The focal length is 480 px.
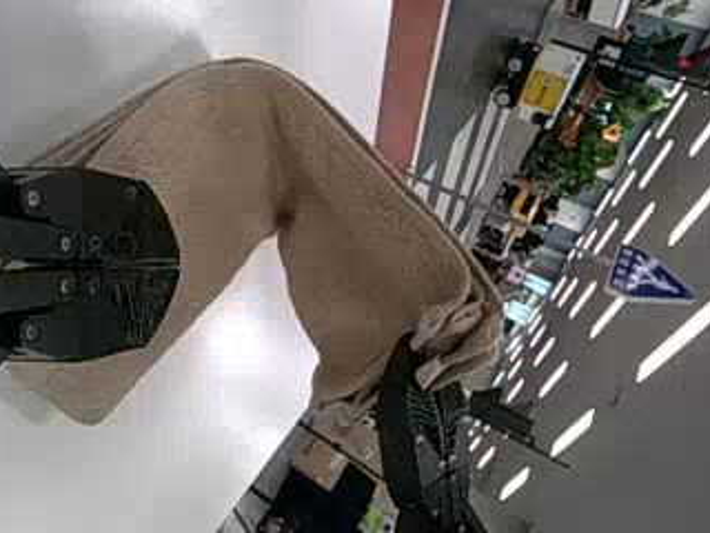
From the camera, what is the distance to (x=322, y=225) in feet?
1.047

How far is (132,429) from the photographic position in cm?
39.4

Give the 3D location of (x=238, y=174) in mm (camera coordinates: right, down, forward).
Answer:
(-75, -59, 307)

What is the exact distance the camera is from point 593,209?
8546mm

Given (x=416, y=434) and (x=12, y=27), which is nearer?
(x=12, y=27)

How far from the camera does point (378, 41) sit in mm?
461

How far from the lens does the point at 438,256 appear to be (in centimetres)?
28.2

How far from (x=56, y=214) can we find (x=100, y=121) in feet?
0.323

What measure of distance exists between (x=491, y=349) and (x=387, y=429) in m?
0.076

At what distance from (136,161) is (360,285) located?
0.501 ft

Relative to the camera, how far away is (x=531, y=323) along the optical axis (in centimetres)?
850.2

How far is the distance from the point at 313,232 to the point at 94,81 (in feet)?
0.511

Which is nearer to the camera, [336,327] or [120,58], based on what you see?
[120,58]

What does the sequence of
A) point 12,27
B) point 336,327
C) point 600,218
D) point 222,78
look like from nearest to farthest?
point 12,27 → point 222,78 → point 336,327 → point 600,218

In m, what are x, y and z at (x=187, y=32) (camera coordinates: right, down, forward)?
(-0.092, -0.129, 0.260)

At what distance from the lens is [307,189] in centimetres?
31.6

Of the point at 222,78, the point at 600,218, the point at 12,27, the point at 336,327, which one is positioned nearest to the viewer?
the point at 12,27

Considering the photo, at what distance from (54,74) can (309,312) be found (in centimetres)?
20.7

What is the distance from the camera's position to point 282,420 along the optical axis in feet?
2.422

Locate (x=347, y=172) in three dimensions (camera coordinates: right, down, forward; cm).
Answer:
(-0.5, -5.7, 28.9)

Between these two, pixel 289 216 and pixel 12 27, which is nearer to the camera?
pixel 12 27

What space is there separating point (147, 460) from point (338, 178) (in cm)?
32.7

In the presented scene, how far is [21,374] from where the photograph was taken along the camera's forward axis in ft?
0.796
